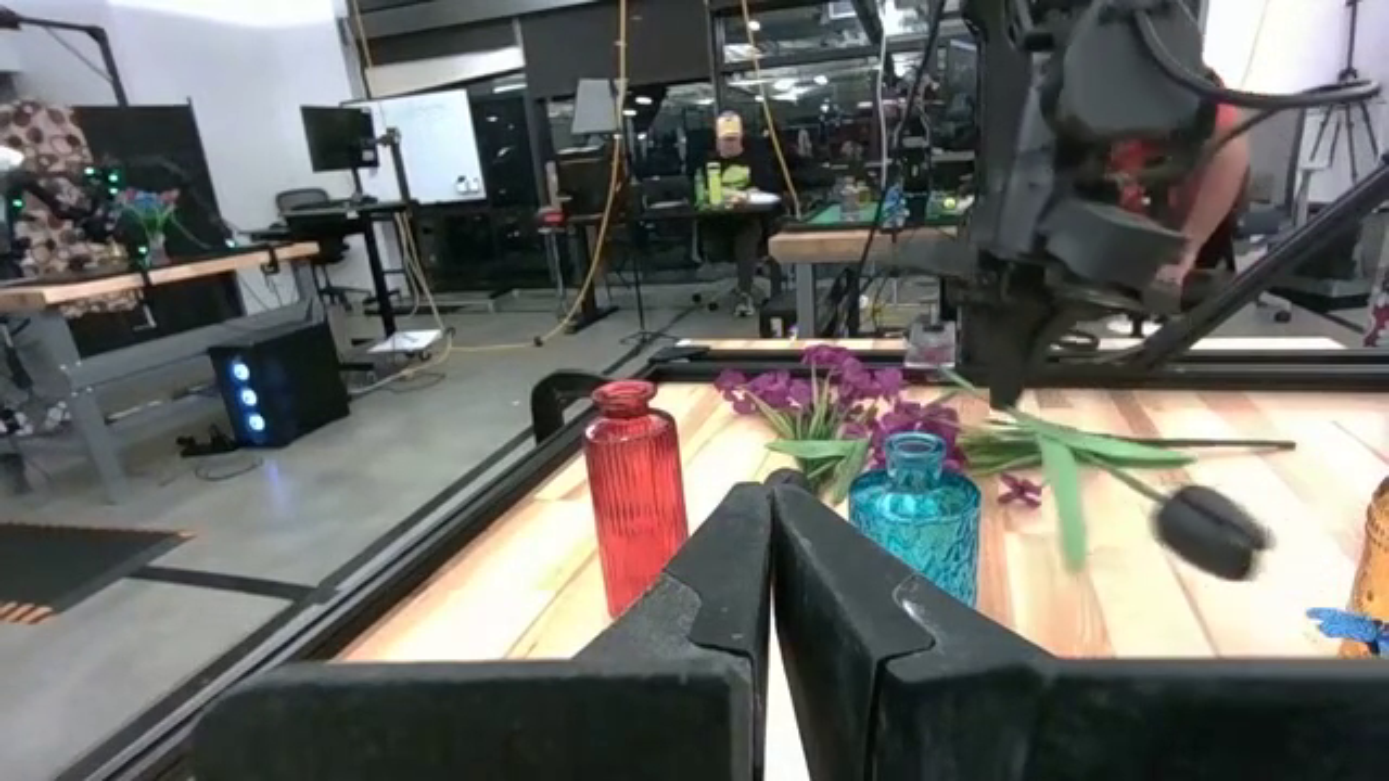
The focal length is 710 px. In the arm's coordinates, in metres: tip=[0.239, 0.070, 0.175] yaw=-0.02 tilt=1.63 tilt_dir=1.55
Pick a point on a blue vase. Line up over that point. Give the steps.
Blue vase: at (914, 500)
Going straight down, the gripper lands: below the picture
Gap right in the picture ≈ 0.082 m
Gap up in the picture ≈ 0.204 m
Picture right, in the arm's axes = (cos(yaw), sin(yaw)) = (cos(-0.02), sin(-0.02)) = (1.000, -0.020)
Picture up, in the arm's axes = (-sin(yaw), cos(yaw)) = (0.020, 1.000)
Move = gap right × picture right + gap up × picture up = 0.082 × (1.000, -0.020) + 0.204 × (0.020, 1.000) = (0.086, 0.202) m
New position = tip + move = (0.239, 0.070) + (0.086, 0.202) = (0.325, 0.272) m
Length of the move = √(0.086² + 0.202²) = 0.220 m
Lined up to begin with (within 0.02 m)? 0.220 ≥ 0.02, so no
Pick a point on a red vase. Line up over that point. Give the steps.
Red vase: at (630, 437)
Going straight down, the gripper lands: below the picture
Gap right in the picture ≈ -0.055 m
Gap up in the picture ≈ 0.247 m
Picture right, in the arm's axes = (cos(yaw), sin(yaw)) = (cos(-0.02), sin(-0.02)) = (1.000, -0.020)
Picture up, in the arm's axes = (-sin(yaw), cos(yaw)) = (0.020, 1.000)
Move = gap right × picture right + gap up × picture up = -0.055 × (1.000, -0.020) + 0.247 × (0.020, 1.000) = (-0.050, 0.248) m
New position = tip + move = (0.239, 0.070) + (-0.050, 0.248) = (0.189, 0.318) m
Length of the move = √((-0.050)² + 0.248²) = 0.253 m
Lined up to begin with (within 0.02 m)? 0.253 ≥ 0.02, so no
